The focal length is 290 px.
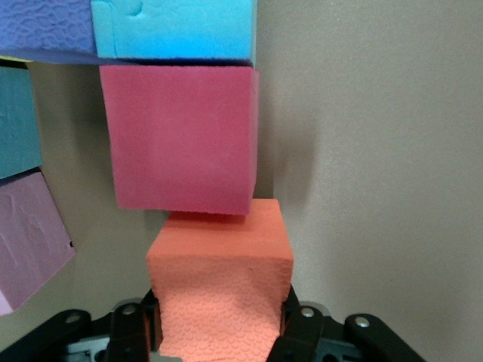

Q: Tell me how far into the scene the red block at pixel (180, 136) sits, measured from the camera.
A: approximately 11.3 centimetres
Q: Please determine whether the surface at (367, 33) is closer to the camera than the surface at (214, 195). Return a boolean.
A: false
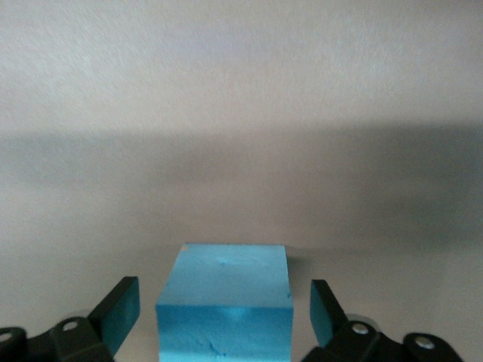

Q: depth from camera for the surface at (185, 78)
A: approximately 15.2 centimetres
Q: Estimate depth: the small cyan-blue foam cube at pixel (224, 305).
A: approximately 12.5 centimetres
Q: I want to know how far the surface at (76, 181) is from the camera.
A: approximately 16.9 centimetres
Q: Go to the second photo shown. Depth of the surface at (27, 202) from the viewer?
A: approximately 17.4 centimetres
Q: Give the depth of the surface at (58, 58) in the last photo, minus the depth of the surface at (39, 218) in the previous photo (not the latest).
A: -3.1 centimetres
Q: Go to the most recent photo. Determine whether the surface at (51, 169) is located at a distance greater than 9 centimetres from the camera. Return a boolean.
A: true
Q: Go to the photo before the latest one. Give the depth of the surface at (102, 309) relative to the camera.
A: approximately 22.3 centimetres
